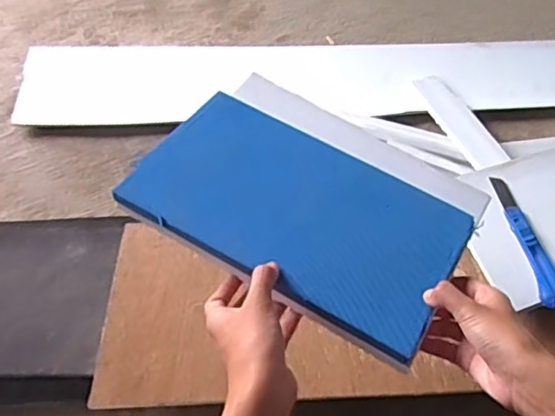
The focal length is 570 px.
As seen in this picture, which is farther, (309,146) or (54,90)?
(54,90)

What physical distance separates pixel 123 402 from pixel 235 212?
311mm

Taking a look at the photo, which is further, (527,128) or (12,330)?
(527,128)

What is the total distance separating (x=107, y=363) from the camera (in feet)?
2.335

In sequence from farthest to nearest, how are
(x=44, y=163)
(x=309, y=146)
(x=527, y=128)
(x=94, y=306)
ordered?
(x=44, y=163), (x=527, y=128), (x=94, y=306), (x=309, y=146)

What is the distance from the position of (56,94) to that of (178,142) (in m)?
0.545

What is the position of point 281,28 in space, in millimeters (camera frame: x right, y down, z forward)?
(12, -330, 1024)

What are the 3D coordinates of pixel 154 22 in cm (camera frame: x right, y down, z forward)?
(-21.8, -34.6, 107.6)

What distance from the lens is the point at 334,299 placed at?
0.467 m

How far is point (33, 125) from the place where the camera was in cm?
97.8

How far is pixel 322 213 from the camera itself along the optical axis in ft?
1.679

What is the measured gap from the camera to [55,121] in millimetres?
975

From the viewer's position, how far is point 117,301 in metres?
0.751

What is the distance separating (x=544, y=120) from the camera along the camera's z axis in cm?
84.5

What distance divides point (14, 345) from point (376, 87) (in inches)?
23.72

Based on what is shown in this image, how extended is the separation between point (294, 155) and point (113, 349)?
34.3 cm

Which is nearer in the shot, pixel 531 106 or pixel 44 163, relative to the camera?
pixel 531 106

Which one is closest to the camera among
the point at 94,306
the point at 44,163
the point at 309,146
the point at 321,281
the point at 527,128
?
the point at 321,281

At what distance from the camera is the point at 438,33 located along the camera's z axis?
3.145ft

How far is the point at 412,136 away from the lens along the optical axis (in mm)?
835

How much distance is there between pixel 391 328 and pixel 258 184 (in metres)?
0.176

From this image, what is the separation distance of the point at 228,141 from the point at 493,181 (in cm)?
36.8

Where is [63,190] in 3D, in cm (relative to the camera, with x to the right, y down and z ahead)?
(-30.9, -3.1, 91.8)
